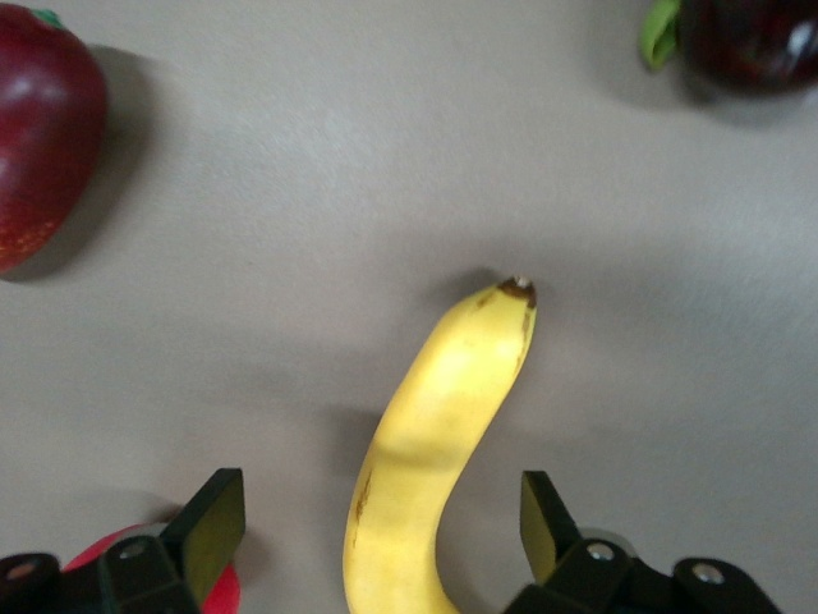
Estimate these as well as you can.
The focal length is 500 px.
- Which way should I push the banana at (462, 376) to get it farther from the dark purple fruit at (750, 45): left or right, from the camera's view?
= left
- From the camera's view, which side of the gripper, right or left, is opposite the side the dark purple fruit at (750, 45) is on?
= left
